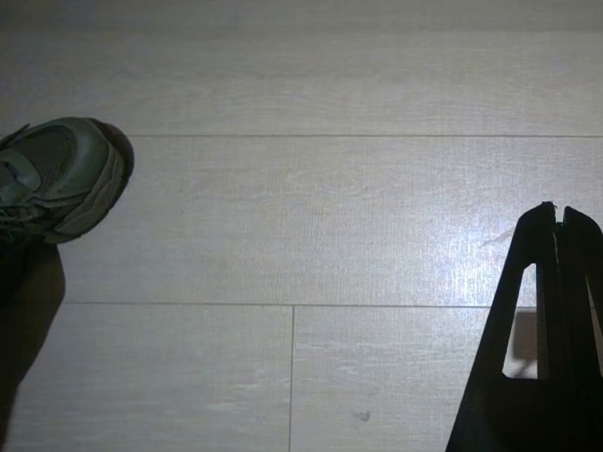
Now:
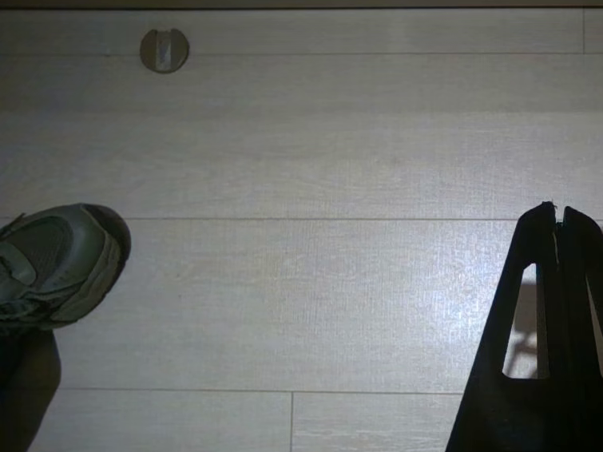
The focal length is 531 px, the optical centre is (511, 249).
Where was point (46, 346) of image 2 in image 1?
[50, 262]
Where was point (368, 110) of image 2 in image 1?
[370, 30]
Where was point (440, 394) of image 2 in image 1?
[439, 307]
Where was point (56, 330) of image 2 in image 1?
[60, 244]
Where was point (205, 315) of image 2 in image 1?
[208, 229]
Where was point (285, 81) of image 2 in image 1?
[288, 2]
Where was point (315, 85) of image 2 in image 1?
[317, 6]
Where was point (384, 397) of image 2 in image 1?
[385, 310]
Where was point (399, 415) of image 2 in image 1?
[400, 328]
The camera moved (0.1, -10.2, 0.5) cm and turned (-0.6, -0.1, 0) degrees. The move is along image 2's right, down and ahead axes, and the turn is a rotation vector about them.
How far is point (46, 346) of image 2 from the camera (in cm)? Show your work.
Match in image 1: (50, 262)
Lens distortion: small
Without the rotation = (50, 262) rotated by (0.6, 0.1, 0) degrees = (52, 256)
Shift in y = 256 - 346 = -90 px
Pixels from centre = 256 - 249 = 7 px
Depth = (focal length × move down - pixels from centre × move ahead) / shift = (531 × (-10.2) - 7 × 0.5) / (-90) = (-5416.2 - 3.5) / (-90) = -5419.7 / (-90) = 60.2 cm
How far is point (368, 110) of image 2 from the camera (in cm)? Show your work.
Match in image 1: (370, 30)
Lens distortion: small
Without the rotation = (370, 30) rotated by (0.6, 0.1, 0) degrees = (370, 24)
Shift in y = 24 - 110 = -86 px
Pixels from centre = 24 - 249 = -225 px
Depth = (focal length × move down - pixels from centre × move ahead) / shift = (531 × (-10.2) - (-225) × 0.5) / (-86) = (-5416.2 - (-112.5)) / (-86) = -5303.7 / (-86) = 61.7 cm
